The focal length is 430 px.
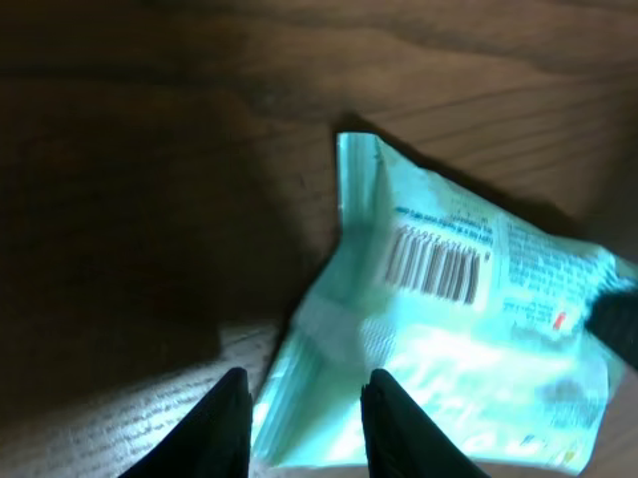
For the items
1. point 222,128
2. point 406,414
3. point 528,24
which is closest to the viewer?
point 406,414

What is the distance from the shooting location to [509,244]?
12.4 centimetres

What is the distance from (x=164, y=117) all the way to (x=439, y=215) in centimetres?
7.1

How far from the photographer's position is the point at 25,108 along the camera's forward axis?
7.8 cm

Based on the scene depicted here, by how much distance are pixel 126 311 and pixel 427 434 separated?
0.218 ft

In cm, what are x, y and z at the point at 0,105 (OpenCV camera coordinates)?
(-5.9, -2.5, 7.6)

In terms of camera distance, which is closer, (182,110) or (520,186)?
(182,110)

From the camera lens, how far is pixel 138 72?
8.6 cm

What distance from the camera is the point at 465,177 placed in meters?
0.13

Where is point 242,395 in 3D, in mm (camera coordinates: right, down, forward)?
(-16, 33, 91)

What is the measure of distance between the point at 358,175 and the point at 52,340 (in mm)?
79

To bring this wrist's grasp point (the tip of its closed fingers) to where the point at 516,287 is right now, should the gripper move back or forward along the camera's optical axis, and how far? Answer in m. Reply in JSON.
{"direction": "forward", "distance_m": 0.030}

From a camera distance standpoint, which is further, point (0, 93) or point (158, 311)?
point (158, 311)

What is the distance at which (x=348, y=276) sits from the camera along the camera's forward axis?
111 mm

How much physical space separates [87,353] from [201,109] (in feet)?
0.19

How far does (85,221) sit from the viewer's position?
0.284ft

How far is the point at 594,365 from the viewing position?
14.9 centimetres

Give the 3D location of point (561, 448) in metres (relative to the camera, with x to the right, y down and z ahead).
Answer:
(0.083, 0.072, 0.150)

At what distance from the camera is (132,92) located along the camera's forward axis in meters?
0.09

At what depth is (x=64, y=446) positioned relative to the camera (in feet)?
0.30

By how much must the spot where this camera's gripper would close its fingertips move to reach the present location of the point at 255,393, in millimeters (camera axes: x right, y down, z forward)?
(-12, 6, 16)

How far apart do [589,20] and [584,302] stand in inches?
3.60

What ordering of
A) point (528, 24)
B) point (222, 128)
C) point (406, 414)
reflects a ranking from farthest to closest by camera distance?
point (528, 24) > point (222, 128) > point (406, 414)

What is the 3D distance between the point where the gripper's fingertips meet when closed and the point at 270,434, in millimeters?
22

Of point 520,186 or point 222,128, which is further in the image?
point 520,186

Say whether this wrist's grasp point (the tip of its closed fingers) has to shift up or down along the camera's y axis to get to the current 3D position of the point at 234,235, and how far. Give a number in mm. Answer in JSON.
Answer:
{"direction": "up", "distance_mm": 35}

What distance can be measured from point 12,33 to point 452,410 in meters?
0.14
